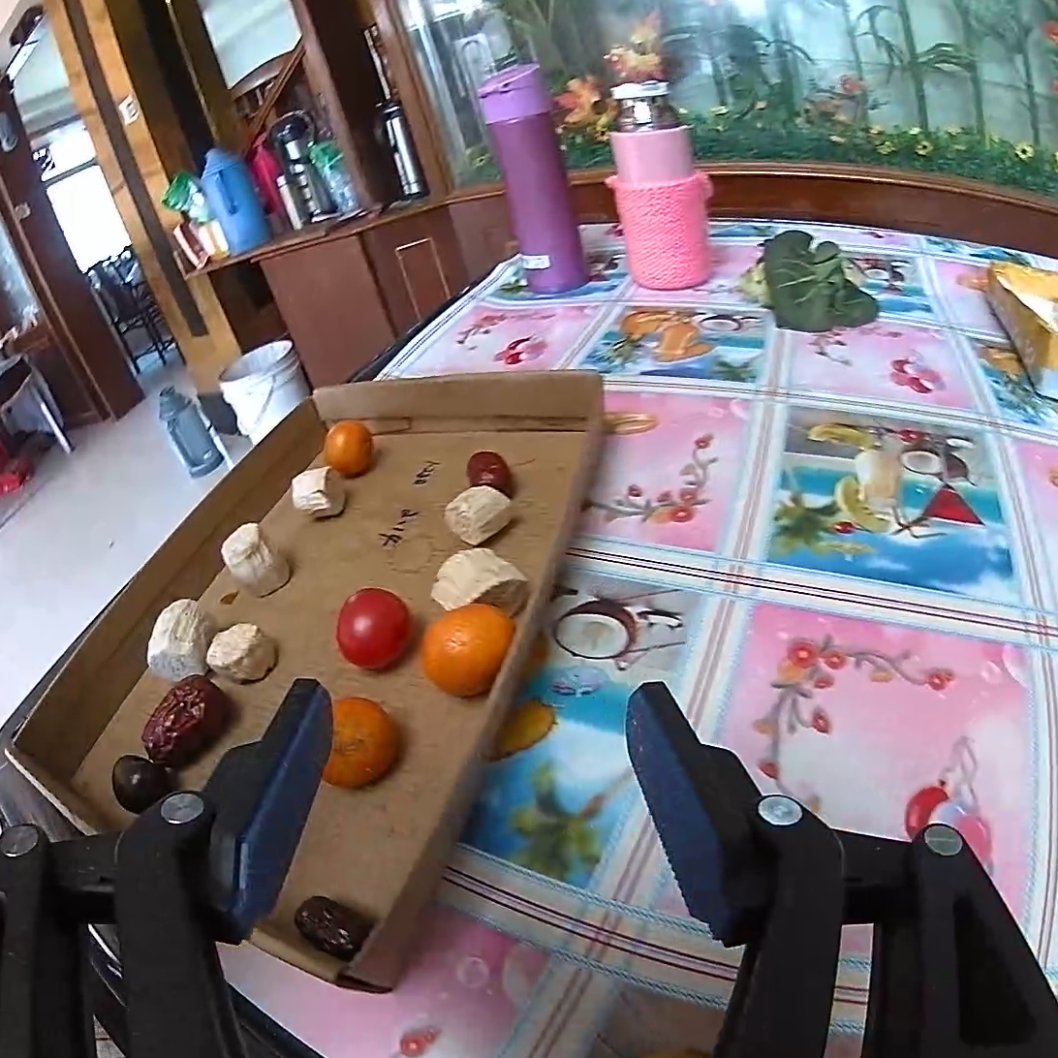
comparing the orange at (466, 646) and the purple flask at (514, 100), the one that's actually smaller is the orange.
In image terms, the vertical direction the purple flask must move to reach the orange at (466, 646) is down.
In terms of distance from the viewer, the purple flask is, compared with the orange at (466, 646), farther.
